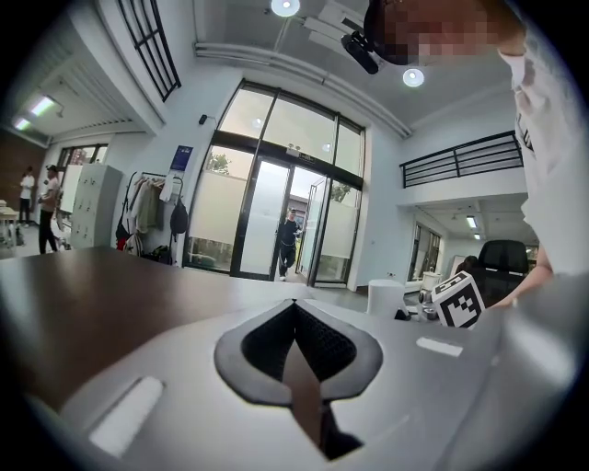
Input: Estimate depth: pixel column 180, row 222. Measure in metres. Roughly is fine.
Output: 1.59m
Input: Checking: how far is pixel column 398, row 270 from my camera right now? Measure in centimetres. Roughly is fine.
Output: 337cm
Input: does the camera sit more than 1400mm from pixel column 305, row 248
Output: Yes
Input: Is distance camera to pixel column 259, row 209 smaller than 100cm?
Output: No
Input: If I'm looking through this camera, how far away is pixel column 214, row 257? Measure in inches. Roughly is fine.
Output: 92in
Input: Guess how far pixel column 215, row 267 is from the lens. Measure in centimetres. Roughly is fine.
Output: 235cm
